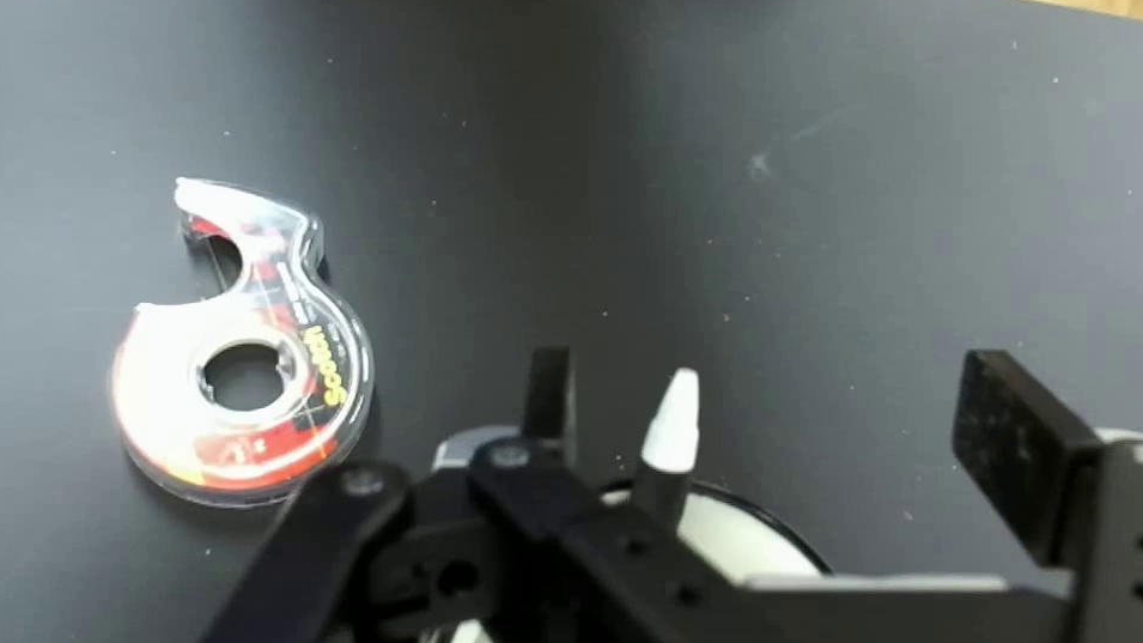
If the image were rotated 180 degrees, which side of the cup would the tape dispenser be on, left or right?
right

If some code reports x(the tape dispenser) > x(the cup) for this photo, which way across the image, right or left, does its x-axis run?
left

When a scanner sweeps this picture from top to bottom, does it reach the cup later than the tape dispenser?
yes

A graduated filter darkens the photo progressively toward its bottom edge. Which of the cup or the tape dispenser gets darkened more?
the cup

